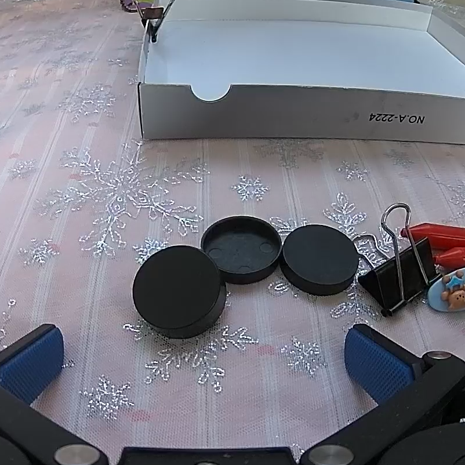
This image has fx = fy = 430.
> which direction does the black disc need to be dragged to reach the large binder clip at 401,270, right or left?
right
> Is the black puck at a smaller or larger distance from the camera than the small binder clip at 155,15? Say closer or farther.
closer
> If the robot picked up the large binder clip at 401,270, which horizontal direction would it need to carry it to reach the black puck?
left
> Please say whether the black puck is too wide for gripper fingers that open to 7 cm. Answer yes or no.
no
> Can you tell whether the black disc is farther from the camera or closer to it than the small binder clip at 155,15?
closer
